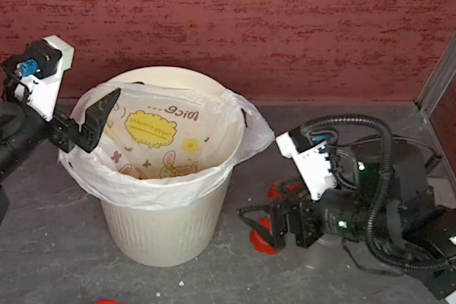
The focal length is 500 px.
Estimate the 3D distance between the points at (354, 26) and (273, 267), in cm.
55.5
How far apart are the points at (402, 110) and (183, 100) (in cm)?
64.6
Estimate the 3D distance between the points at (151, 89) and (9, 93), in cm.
33.2
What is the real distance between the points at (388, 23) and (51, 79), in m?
0.851
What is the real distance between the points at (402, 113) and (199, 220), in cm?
68.4
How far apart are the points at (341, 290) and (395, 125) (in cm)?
48.1
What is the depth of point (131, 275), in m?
0.950
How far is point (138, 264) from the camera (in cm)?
95.6
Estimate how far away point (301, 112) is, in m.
1.235
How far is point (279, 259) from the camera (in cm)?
97.6
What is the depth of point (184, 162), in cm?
97.8
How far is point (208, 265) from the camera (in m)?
0.962
